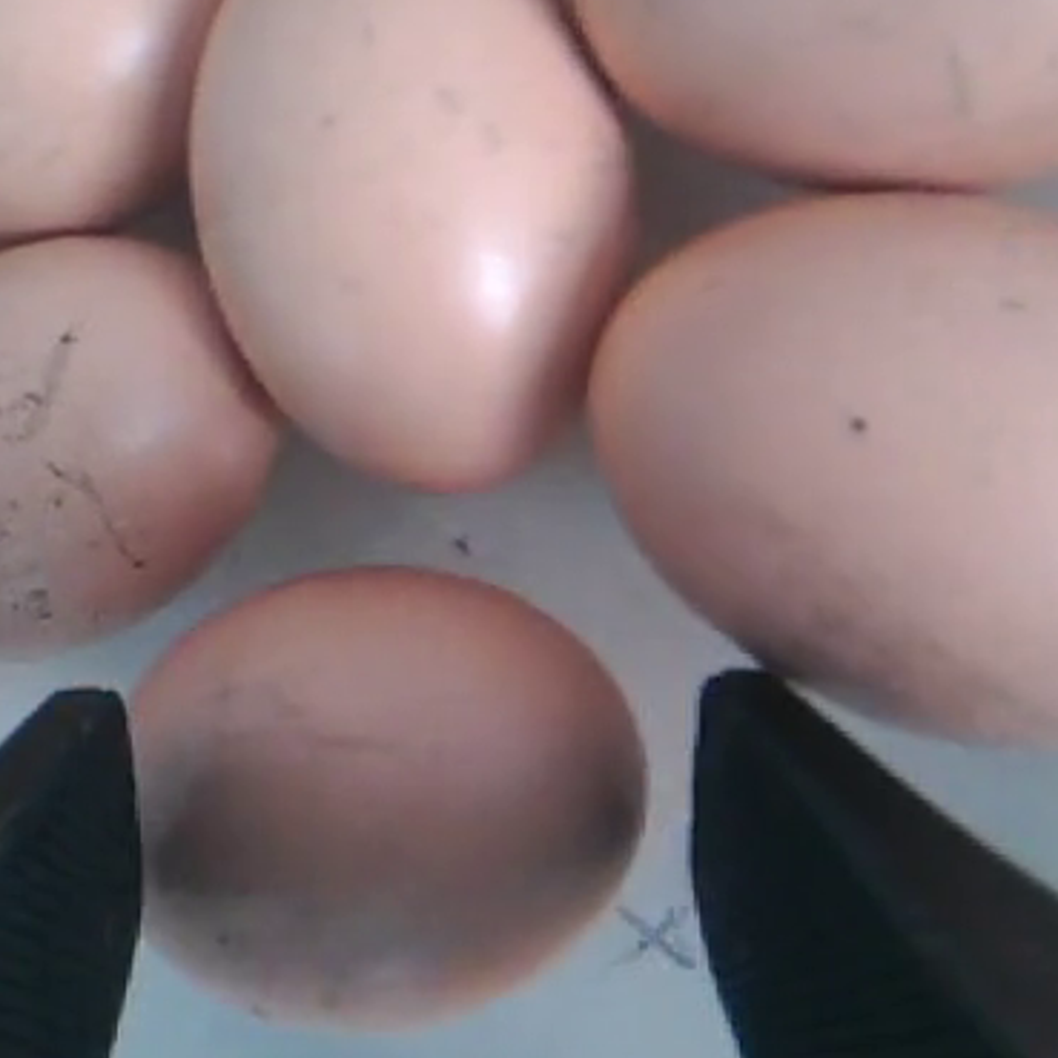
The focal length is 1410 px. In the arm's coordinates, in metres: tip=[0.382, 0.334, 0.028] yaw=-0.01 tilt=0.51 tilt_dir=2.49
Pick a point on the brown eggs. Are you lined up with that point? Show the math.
Brown eggs: pixel (382, 807)
Going straight down, the gripper lands at: (412, 787)
Gap right in the picture ~ 0.001 m
Gap up in the picture ~ 0.002 m
Picture right, in the arm's axes = (cos(yaw), sin(yaw)) = (cos(-0.01), sin(-0.01)) = (1.000, -0.010)
Picture up, in the arm's axes = (-sin(yaw), cos(yaw)) = (0.010, 1.000)
Move = gap right * picture right + gap up * picture up = 0.001 * (1.000, -0.010) + 0.002 * (0.010, 1.000) = (0.001, 0.002) m
Target = tip + move = (0.382, 0.334) + (0.001, 0.002) = (0.383, 0.336) m
Length of the move = sqrt(0.001**2 + 0.002**2) = 0.002 m
Lined up (within 0.02 m)? 0.002 < 0.02, so yes
